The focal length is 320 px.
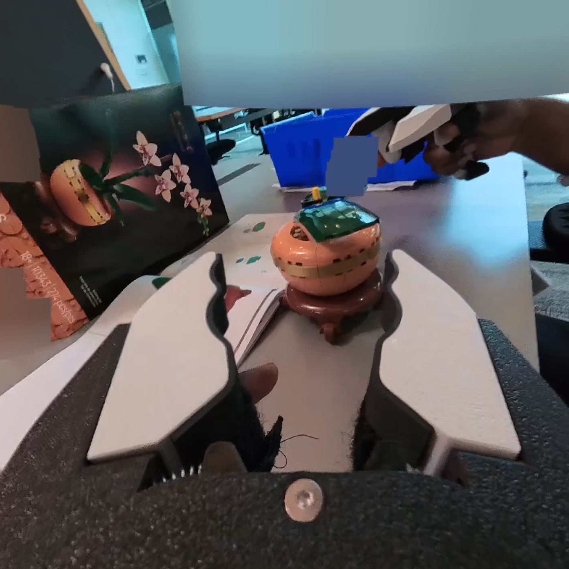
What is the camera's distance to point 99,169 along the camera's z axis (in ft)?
1.088

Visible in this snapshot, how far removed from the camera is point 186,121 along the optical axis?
412mm

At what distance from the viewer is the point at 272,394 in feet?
0.689

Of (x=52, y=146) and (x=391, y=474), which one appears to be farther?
(x=52, y=146)

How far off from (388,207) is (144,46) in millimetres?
6158

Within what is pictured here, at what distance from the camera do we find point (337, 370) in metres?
0.213

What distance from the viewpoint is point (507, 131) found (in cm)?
28.8

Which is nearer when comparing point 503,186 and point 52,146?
point 52,146

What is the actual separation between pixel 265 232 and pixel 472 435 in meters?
0.396

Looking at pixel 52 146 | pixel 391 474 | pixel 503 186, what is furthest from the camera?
pixel 503 186

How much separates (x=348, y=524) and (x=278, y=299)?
23.7cm

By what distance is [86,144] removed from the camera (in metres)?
0.320

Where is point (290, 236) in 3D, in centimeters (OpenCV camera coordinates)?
(0.5, -3.3, 22.1)

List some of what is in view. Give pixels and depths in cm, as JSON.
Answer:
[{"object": "peach Lego pot", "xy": [319, 260], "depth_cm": 20.2}]

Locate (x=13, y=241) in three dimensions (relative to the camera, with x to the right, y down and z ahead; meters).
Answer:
(-0.222, -0.036, 0.283)

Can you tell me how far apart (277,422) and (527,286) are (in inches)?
8.24

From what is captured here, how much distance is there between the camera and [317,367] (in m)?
0.220

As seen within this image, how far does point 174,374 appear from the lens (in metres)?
0.077
